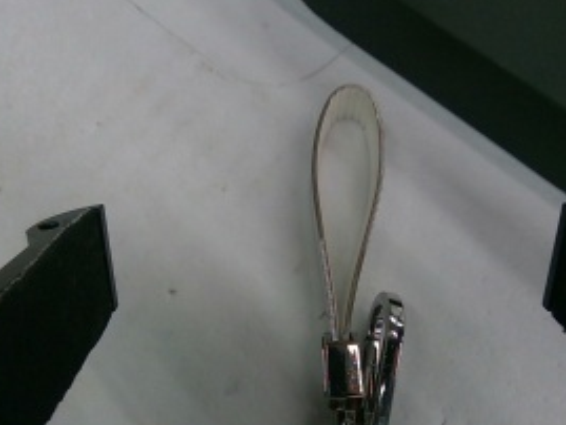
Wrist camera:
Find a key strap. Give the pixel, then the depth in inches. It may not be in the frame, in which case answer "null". (346, 198), 6 inches
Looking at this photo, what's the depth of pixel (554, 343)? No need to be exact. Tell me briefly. Close to 5 inches.
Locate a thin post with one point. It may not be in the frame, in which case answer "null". null
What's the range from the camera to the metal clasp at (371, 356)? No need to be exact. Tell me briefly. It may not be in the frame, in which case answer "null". 5 inches, roughly.
